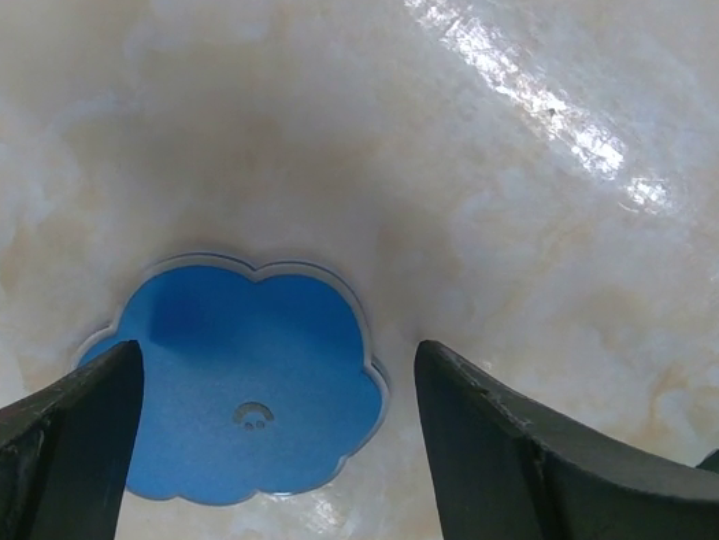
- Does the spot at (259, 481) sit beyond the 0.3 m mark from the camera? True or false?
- False
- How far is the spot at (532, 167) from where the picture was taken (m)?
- Relative to the camera, the spot at (532, 167) sits at a depth of 0.145 m.
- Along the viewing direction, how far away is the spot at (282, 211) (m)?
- The distance between the lens and the spot at (282, 211) is 0.147 m.
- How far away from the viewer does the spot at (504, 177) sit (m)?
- The spot at (504, 177) is at a depth of 0.146 m.
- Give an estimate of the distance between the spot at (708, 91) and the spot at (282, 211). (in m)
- The estimated distance from the spot at (282, 211) to the spot at (708, 91) is 0.101 m.
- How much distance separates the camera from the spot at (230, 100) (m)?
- The distance between the lens and the spot at (230, 100) is 0.140 m.
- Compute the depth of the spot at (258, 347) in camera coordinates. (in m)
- The range from the camera to the spot at (258, 347) is 0.156 m.
